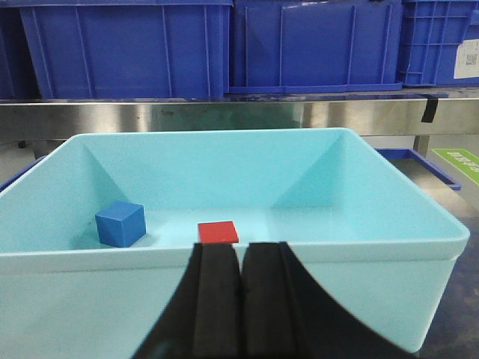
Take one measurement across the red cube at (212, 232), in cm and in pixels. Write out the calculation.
Real size ≈ 3.6 cm
Edges: (198, 232), (236, 232)
Size in the image = 236 - 198 = 38 px
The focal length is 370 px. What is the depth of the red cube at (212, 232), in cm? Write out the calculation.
Distance from the camera = focal length · real size / size in the image = 370 · 3.6 / 38 = 35.1 cm
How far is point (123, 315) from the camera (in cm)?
23.1
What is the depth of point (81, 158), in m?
0.417
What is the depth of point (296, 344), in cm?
7.0
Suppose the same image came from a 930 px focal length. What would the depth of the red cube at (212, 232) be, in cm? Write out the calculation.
Distance from the camera = focal length · real size / size in the image = 930 · 3.6 / 38 = 88.1 cm
